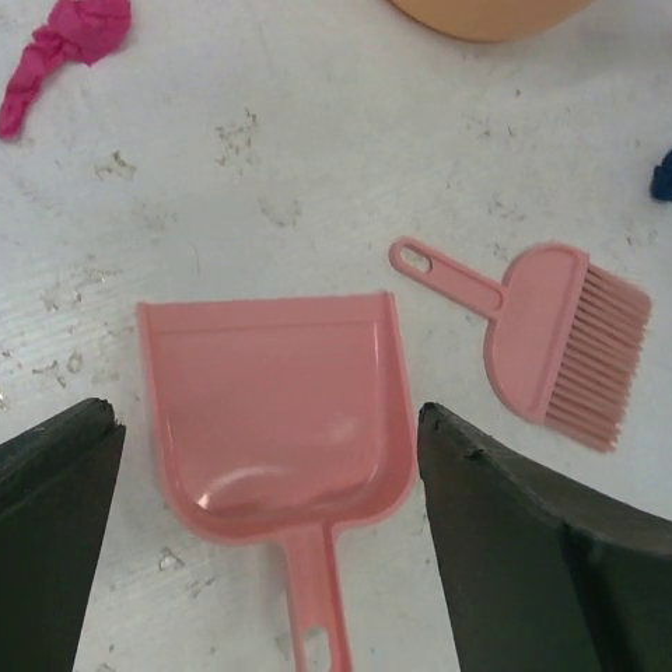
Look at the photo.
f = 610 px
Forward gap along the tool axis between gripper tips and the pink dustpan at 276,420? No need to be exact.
around 10 cm
